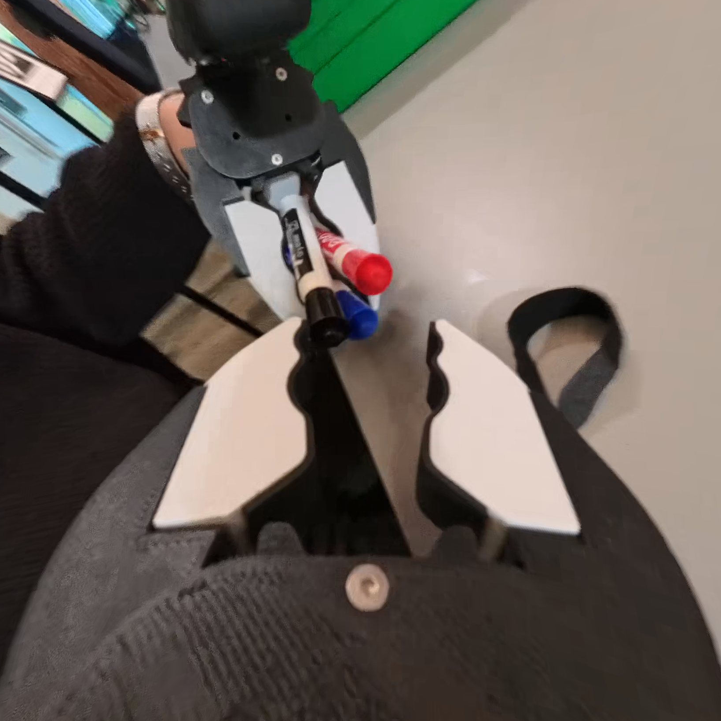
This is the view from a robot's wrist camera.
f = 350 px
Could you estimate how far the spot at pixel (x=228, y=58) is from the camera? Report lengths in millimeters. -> 121
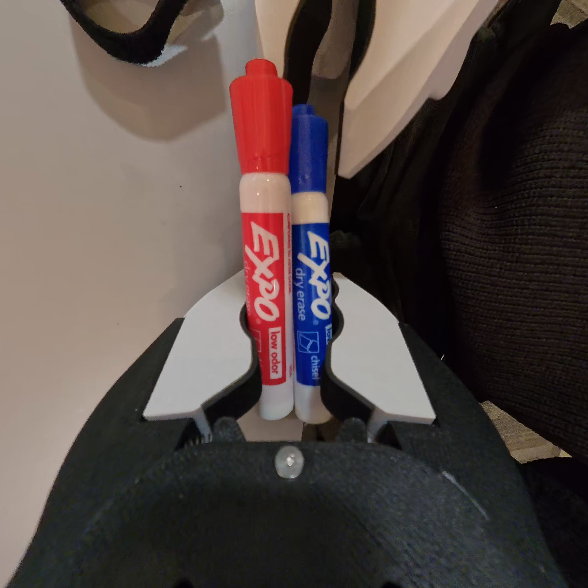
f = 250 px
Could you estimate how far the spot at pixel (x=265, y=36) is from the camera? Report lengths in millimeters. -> 83
